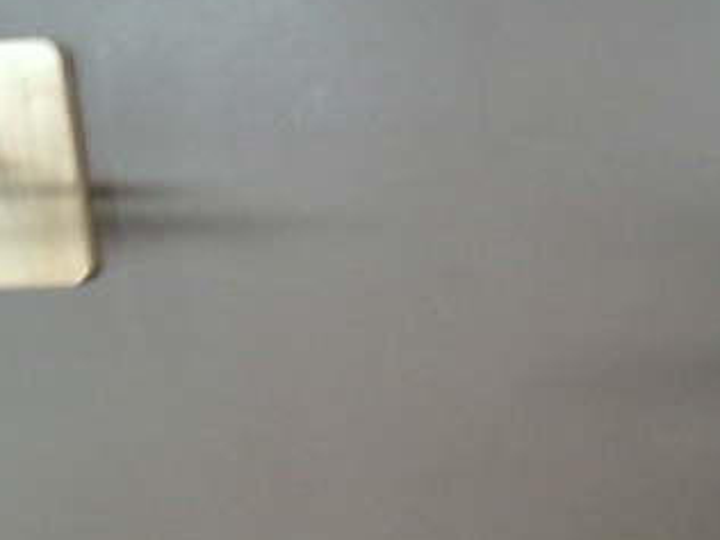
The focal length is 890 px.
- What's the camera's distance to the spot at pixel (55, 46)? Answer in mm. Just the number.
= 608
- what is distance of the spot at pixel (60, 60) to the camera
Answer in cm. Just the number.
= 60.8
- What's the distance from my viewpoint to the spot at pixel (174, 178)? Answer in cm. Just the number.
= 61.9
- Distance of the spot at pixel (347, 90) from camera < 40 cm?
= no
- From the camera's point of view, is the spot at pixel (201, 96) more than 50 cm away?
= yes
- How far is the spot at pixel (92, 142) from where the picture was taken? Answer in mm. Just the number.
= 622
